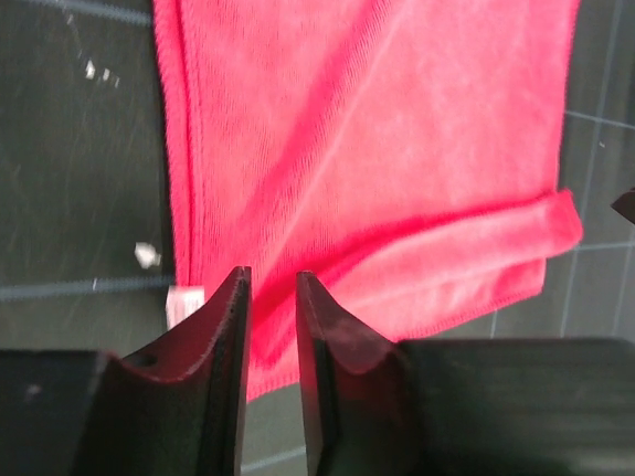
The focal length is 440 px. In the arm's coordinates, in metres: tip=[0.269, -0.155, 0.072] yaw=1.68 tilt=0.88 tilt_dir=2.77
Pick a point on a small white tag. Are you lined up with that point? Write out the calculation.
Small white tag: pixel (184, 299)
Spot straight below the gripper: (216, 256)
Gap right in the image ≈ -0.015 m
Gap up in the image ≈ -0.017 m
Image right, in the arm's axes = (cos(yaw), sin(yaw)) = (cos(1.68), sin(1.68)) = (-0.109, 0.994)
Image up, in the arm's axes = (-sin(yaw), cos(yaw)) = (-0.994, -0.109)
Move = gap right × image right + gap up × image up = -0.015 × (-0.109, 0.994) + (-0.017) × (-0.994, -0.109) = (0.019, -0.013) m
Target = tip + move = (0.269, -0.155) + (0.019, -0.013) = (0.288, -0.168) m
Distance to move = √(0.019² + (-0.013)²) = 0.023 m
Lined up (within 0.02 m)? 0.023 ≥ 0.02, so no
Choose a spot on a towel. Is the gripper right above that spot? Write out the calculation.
Towel: pixel (366, 109)
Spot straight below the gripper: (216, 256)
Gap right in the image ≈ 0.085 m
Gap up in the image ≈ 0.070 m
Image right, in the arm's axes = (cos(yaw), sin(yaw)) = (cos(1.68), sin(1.68)) = (-0.109, 0.994)
Image up, in the arm's axes = (-sin(yaw), cos(yaw)) = (-0.994, -0.109)
Move = gap right × image right + gap up × image up = 0.085 × (-0.109, 0.994) + 0.070 × (-0.994, -0.109) = (-0.079, 0.077) m
Target = tip + move = (0.269, -0.155) + (-0.079, 0.077) = (0.190, -0.078) m
Distance to move = √((-0.079)² + 0.077²) = 0.110 m
Lined up (within 0.02 m)? 0.110 ≥ 0.02, so no
